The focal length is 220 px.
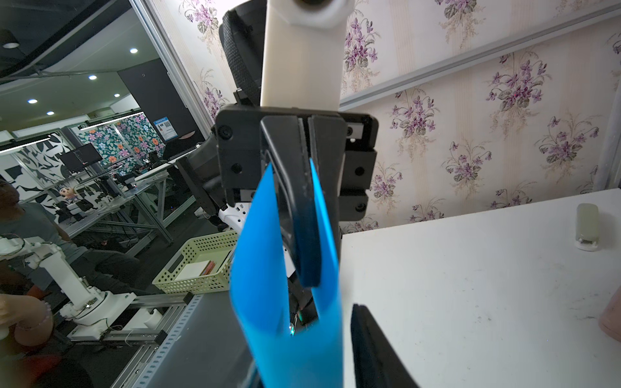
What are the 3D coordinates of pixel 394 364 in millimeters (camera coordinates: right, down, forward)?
(24, 48, 65)

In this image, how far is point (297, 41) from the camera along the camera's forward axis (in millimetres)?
114

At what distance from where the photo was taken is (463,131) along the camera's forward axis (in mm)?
582

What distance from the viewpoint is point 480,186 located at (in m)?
0.64

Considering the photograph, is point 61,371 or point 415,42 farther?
point 61,371

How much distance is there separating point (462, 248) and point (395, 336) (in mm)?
275

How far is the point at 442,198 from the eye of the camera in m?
0.68

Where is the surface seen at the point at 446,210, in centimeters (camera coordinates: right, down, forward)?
(42.7, 5.2, 69.6)

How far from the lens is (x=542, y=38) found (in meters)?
0.45

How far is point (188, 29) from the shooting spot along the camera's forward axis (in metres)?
0.56

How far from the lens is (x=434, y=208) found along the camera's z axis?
0.70 metres

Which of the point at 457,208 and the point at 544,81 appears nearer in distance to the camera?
the point at 544,81

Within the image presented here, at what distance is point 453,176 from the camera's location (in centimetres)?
64.4

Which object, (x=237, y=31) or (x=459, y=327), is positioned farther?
(x=459, y=327)

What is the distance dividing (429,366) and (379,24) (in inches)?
25.95

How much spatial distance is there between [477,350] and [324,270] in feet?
1.54

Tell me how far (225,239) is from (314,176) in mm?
880
